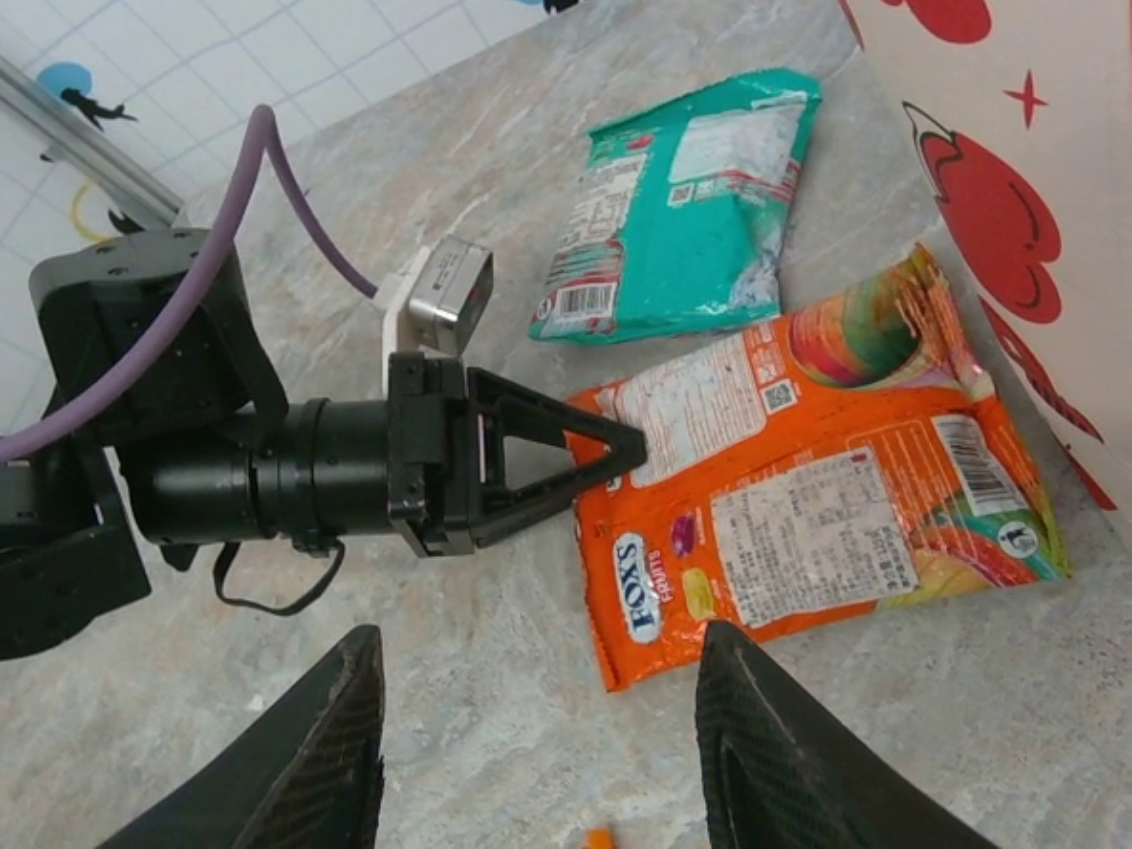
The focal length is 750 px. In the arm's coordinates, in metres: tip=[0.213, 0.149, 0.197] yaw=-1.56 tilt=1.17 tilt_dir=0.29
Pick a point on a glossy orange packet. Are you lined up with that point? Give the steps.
Glossy orange packet: pixel (827, 503)
Going straight down, the gripper lands at: (880, 821)
Error right in the picture ≈ 0.012 m, after correcting for the viewing angle (in raw pixels, the point is left of the landing spot)
Error up in the picture ≈ 0.091 m
Picture right, in the arm's axes = (cos(yaw), sin(yaw)) = (cos(-1.56), sin(-1.56)) = (0.011, -1.000)
Picture up, in the arm's axes = (-sin(yaw), cos(yaw)) = (1.000, 0.011)
Move = error right × picture right + error up × picture up = 0.012 × (0.011, -1.000) + 0.091 × (1.000, 0.011) = (0.091, -0.011) m
Goal = tip + move = (0.213, 0.149) + (0.091, -0.011) = (0.304, 0.138) m
Length of the move = √(0.091² + (-0.011)²) = 0.092 m
Lined up (within 0.02 m)? 0.092 ≥ 0.02, so no
